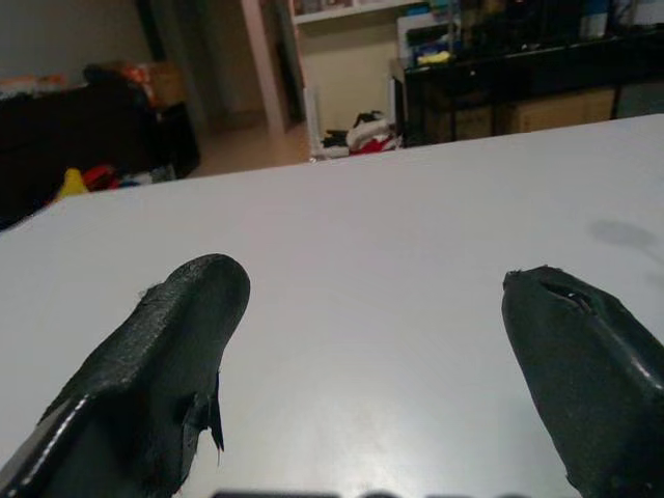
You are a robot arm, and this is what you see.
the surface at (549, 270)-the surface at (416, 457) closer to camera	The surface at (549, 270).
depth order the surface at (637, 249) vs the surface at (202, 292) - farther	The surface at (637, 249).
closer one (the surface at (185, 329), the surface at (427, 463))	The surface at (185, 329).
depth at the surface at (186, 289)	8 centimetres.
